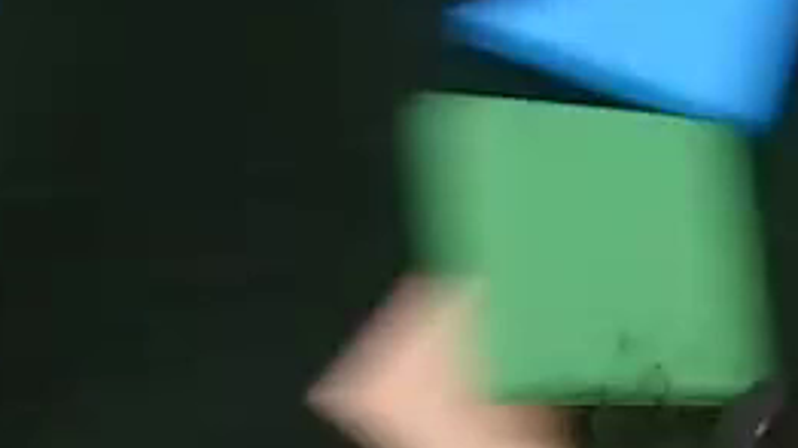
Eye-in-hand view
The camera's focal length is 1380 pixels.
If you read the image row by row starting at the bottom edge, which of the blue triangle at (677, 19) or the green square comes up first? the green square
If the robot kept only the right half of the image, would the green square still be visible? yes
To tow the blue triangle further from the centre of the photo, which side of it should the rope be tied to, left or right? right
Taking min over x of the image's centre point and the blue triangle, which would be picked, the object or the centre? the centre
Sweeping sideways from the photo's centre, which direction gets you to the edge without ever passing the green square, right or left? left
